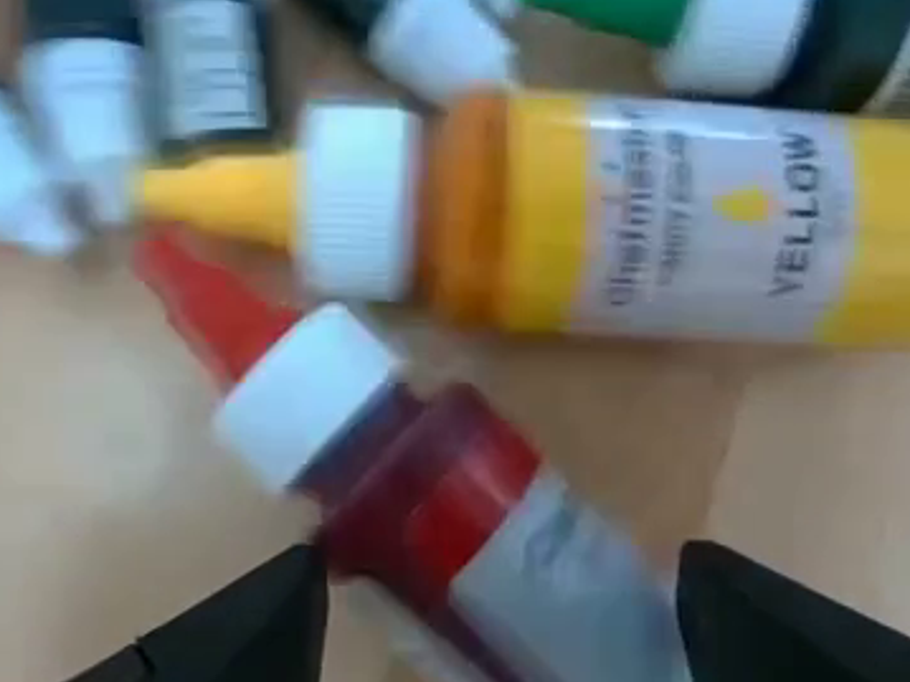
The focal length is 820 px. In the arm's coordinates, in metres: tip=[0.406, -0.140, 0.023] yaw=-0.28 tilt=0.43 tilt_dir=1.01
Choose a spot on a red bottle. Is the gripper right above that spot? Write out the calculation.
Red bottle: pixel (455, 521)
Where the gripper would land: (509, 583)
Offset right in the picture ≈ -0.008 m
Offset up in the picture ≈ 0.009 m
Picture right, in the arm's axes = (cos(yaw), sin(yaw)) = (cos(-0.28), sin(-0.28)) = (0.961, -0.276)
Picture up, in the arm's axes = (-sin(yaw), cos(yaw)) = (0.276, 0.961)
Move = offset right × picture right + offset up × picture up = -0.008 × (0.961, -0.276) + 0.009 × (0.276, 0.961) = (-0.005, 0.011) m
Goal = tip + move = (0.406, -0.140) + (-0.005, 0.011) = (0.401, -0.129) m
Distance to move = √((-0.005)² + 0.011²) = 0.012 m
Lined up (within 0.02 m)? 0.012 < 0.02, so yes
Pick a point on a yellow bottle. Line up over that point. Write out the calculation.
Yellow bottle: pixel (599, 216)
Where the gripper would land: (509, 583)
Offset right in the picture ≈ 0.010 m
Offset up in the picture ≈ 0.048 m
Picture right, in the arm's axes = (cos(yaw), sin(yaw)) = (cos(-0.28), sin(-0.28)) = (0.961, -0.276)
Picture up, in the arm's axes = (-sin(yaw), cos(yaw)) = (0.276, 0.961)
Move = offset right × picture right + offset up × picture up = 0.010 × (0.961, -0.276) + 0.048 × (0.276, 0.961) = (0.023, 0.043) m
Goal = tip + move = (0.406, -0.140) + (0.023, 0.043) = (0.429, -0.097) m
Distance to move = √(0.023² + 0.043²) = 0.049 m
Lined up already (within 0.02 m)? 0.049 ≥ 0.02, so no
